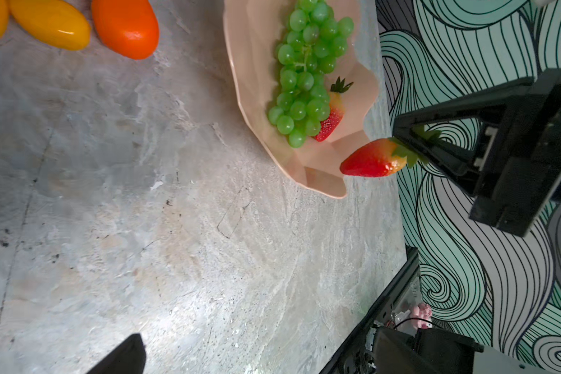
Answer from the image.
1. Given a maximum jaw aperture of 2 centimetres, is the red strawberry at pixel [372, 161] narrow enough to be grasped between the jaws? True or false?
False
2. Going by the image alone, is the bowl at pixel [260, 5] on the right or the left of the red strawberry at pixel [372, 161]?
Left
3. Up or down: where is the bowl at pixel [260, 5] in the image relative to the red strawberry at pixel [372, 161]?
Up
